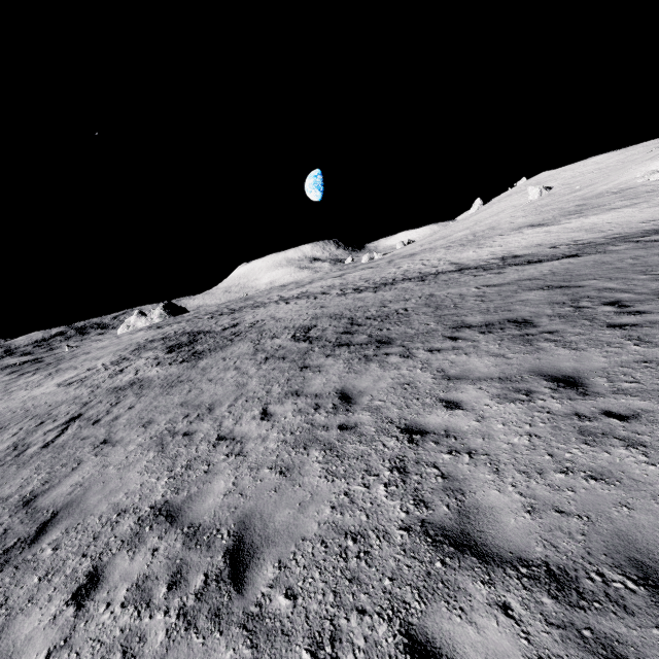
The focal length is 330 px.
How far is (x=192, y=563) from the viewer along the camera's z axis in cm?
395

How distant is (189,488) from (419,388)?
186 inches

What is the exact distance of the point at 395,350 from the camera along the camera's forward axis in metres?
10.0

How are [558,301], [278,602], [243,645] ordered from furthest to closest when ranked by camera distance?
[558,301], [278,602], [243,645]

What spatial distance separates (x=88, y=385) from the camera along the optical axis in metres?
18.5

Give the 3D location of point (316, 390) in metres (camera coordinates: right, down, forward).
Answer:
(-0.33, 1.57, 8.47)

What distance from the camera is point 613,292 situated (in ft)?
32.7

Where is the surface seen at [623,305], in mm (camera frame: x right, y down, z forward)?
(7772, -640, 8711)

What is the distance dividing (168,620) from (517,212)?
209 ft

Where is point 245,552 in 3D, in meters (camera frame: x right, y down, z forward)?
(-0.99, 2.64, 3.90)

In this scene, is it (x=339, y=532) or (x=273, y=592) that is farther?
(x=339, y=532)

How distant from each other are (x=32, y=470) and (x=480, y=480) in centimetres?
1031

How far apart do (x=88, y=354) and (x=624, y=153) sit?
84702 millimetres

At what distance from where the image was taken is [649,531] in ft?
9.61

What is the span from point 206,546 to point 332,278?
58.5 metres

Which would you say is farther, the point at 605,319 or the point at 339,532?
the point at 605,319

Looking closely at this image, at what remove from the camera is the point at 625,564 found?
2721mm

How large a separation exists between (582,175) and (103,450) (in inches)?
2838

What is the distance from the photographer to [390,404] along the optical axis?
21.9 feet

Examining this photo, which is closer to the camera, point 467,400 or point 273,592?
point 273,592

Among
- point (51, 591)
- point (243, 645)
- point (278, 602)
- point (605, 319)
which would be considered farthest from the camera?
point (605, 319)

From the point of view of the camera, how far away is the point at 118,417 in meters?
10.8

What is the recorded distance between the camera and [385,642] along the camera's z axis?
2.63 m
